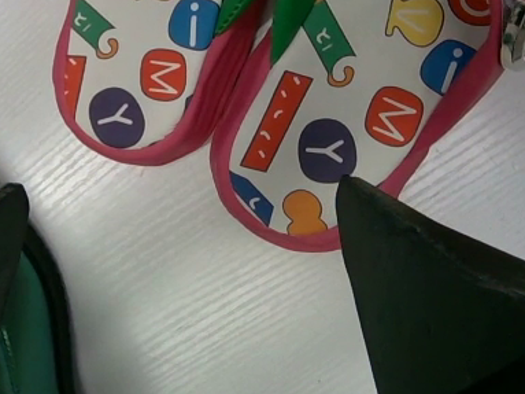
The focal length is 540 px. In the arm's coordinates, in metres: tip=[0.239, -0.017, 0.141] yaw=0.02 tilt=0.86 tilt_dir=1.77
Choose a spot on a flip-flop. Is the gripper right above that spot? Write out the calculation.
Flip-flop: at (420, 17)
Going straight down, the gripper lands at: (226, 162)
Offset right in the image ≈ 0.077 m
Offset up in the image ≈ 0.057 m
Image right, in the arm's axes = (cos(yaw), sin(yaw)) = (cos(0.02), sin(0.02)) = (1.000, 0.020)
Image up, in the arm's axes = (-sin(yaw), cos(yaw)) = (-0.020, 1.000)
Move = offset right × image right + offset up × image up = 0.077 × (1.000, 0.020) + 0.057 × (-0.020, 1.000) = (0.076, 0.059) m
Goal = tip + move = (0.239, -0.017) + (0.076, 0.059) = (0.315, 0.042) m
Distance to move = √(0.076² + 0.059²) = 0.096 m
Lined up (within 0.02 m)? 0.096 ≥ 0.02, so no
